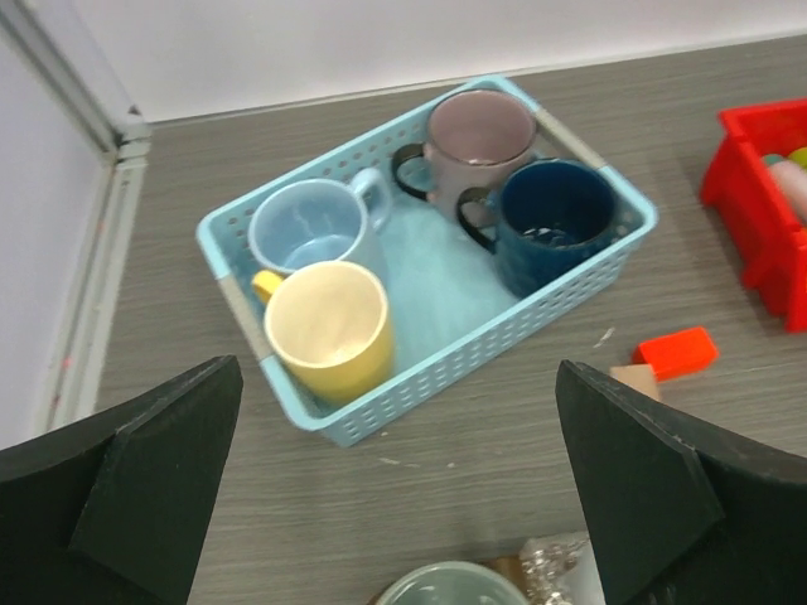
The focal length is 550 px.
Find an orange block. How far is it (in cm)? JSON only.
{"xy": [679, 353], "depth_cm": 39.8}
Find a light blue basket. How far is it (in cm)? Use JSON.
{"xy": [348, 422], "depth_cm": 36.5}
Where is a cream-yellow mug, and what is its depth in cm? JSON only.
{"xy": [329, 330], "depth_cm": 36.3}
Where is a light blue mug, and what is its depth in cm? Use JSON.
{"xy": [318, 219], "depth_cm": 45.2}
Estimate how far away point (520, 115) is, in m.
0.450
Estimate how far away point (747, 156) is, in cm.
41.4
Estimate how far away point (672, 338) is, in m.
0.403
